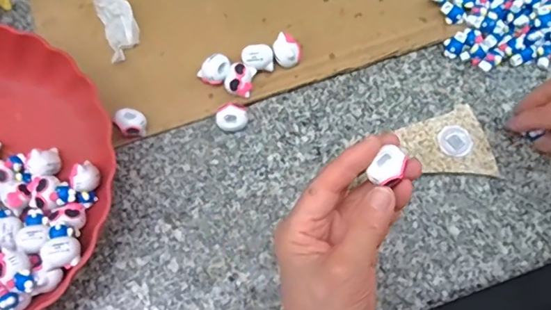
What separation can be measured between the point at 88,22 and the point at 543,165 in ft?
1.34

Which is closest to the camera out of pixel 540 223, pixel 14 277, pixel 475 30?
pixel 14 277

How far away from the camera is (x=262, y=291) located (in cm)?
35.5

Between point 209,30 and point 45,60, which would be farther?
point 209,30

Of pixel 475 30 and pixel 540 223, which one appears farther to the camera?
pixel 475 30

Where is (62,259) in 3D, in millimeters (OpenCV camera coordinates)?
(-149, 73, 328)

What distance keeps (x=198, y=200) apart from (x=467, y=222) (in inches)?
8.35

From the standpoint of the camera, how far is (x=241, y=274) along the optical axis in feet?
1.18

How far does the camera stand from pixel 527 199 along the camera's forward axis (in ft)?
1.20

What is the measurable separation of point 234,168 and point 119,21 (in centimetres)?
16.5

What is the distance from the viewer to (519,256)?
1.160 feet

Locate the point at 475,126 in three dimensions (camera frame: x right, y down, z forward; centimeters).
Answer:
(16.1, -2.3, 37.8)

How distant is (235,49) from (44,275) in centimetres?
23.3

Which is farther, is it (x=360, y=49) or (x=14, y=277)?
(x=360, y=49)

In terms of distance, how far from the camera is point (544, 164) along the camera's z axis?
37.2 cm

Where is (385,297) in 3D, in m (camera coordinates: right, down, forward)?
(0.082, 0.106, 0.349)

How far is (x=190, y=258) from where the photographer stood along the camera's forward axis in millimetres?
365

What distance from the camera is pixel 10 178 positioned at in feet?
1.20

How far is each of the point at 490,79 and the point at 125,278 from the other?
1.118ft

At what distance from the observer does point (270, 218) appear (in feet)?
1.22

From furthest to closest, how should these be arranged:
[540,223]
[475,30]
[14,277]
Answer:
[475,30] → [540,223] → [14,277]

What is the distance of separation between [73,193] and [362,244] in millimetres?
227

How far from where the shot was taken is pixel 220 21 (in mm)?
418
